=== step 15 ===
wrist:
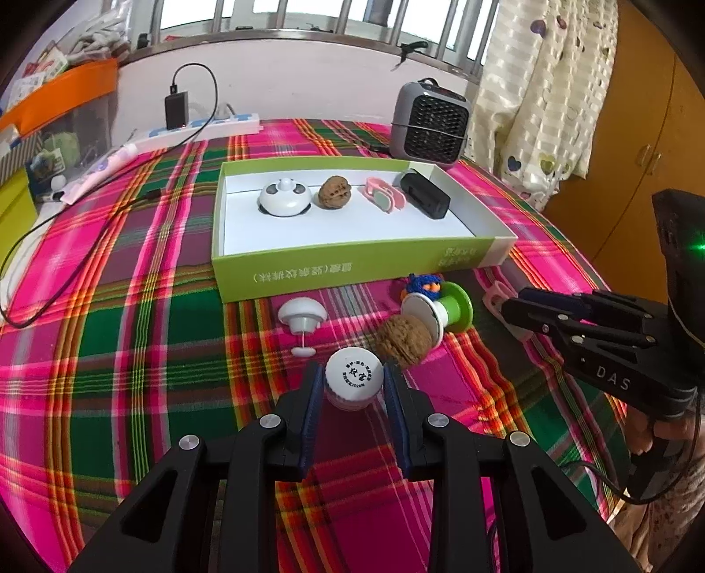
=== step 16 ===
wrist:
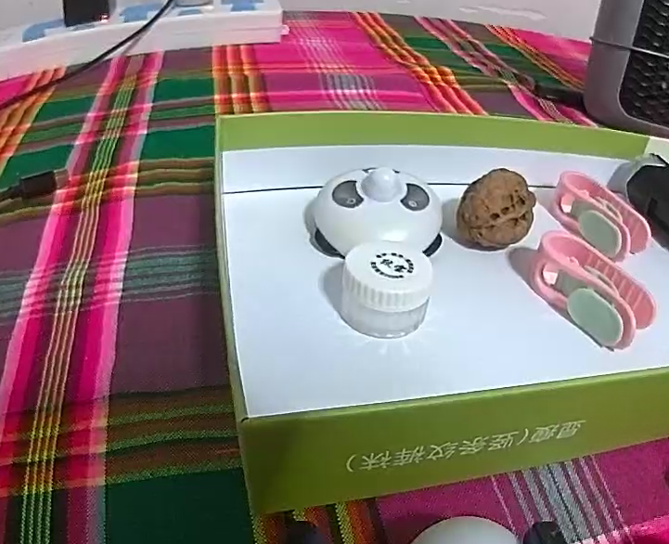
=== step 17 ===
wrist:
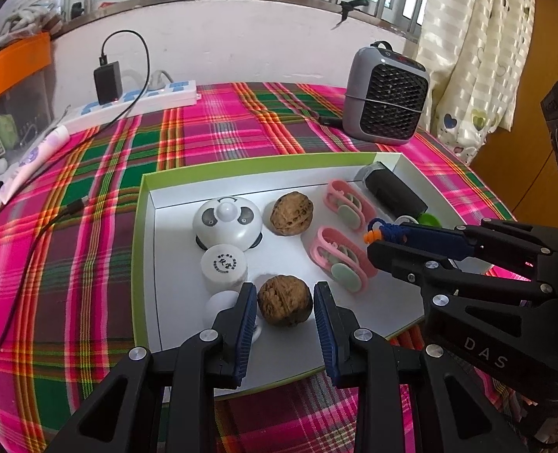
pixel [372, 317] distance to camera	13.6 centimetres.
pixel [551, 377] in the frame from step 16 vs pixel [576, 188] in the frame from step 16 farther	Pixel [576, 188] in the frame from step 16.
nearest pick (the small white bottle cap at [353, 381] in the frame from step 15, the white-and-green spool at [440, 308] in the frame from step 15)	The small white bottle cap.
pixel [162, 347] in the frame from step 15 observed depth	12.6 centimetres.
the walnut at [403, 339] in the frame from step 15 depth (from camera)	13.3 centimetres.
